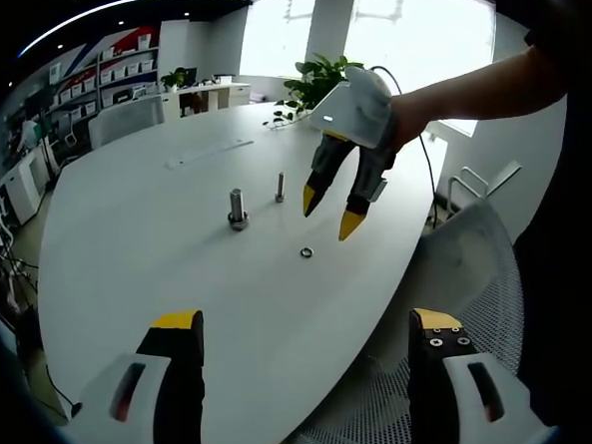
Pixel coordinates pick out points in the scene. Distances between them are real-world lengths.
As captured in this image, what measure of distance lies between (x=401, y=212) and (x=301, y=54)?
3510mm

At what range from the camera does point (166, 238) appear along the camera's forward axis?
30.5 cm

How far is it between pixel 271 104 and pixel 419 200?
125.6 centimetres

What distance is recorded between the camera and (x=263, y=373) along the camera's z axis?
180 mm

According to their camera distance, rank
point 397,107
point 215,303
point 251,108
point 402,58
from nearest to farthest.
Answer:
point 397,107
point 215,303
point 251,108
point 402,58

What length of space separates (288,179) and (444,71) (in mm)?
2613

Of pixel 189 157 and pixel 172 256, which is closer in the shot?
pixel 172 256

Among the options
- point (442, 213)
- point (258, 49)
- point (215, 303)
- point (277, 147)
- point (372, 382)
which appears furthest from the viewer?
point (258, 49)

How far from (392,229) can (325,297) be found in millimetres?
214

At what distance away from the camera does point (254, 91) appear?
359.0 cm

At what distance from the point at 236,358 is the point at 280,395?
6.3 centimetres

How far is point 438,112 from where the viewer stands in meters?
0.19

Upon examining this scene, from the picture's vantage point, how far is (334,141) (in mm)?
247

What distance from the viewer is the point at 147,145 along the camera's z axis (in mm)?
627

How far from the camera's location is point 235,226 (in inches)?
13.28

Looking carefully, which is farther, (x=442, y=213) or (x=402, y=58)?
(x=402, y=58)

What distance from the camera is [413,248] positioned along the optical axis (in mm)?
352

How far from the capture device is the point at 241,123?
0.86m

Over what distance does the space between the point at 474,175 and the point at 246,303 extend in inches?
78.56

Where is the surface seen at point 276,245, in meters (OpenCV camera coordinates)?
(-0.031, 0.037, 0.325)

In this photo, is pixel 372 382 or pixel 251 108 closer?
pixel 372 382

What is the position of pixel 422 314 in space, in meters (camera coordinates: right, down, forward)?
(0.067, 0.050, 0.090)

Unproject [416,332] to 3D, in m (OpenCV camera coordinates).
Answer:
(0.059, 0.054, 0.081)
